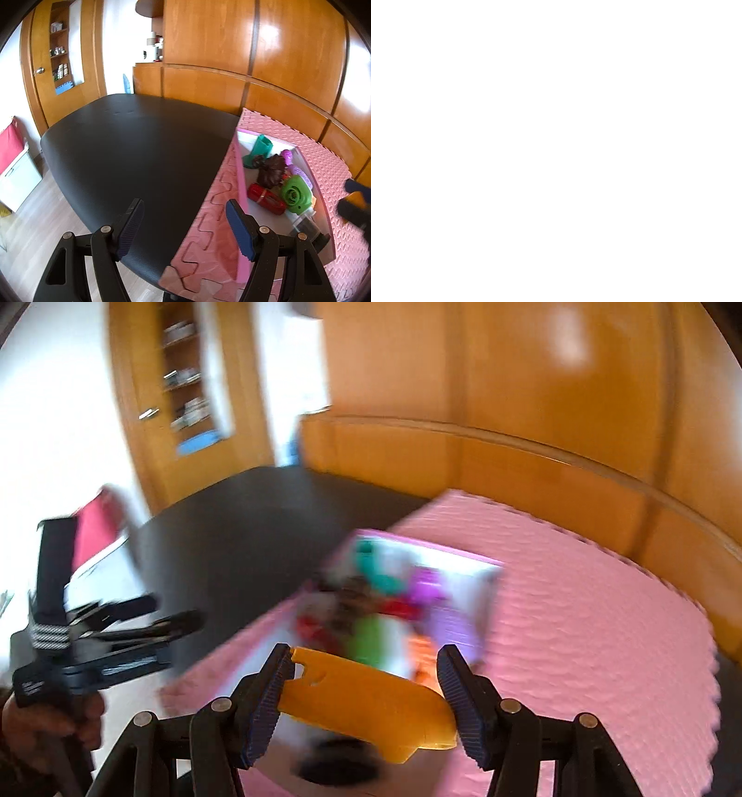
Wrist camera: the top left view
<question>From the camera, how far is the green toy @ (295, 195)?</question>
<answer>Roughly 168 mm</answer>
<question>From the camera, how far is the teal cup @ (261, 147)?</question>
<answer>Roughly 231 mm</answer>
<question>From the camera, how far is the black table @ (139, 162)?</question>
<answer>Roughly 286 mm</answer>
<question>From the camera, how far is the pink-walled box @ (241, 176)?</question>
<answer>Roughly 202 mm</answer>
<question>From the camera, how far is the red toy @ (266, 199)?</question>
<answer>Roughly 178 mm</answer>
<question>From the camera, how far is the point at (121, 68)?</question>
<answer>Roughly 1186 mm</answer>
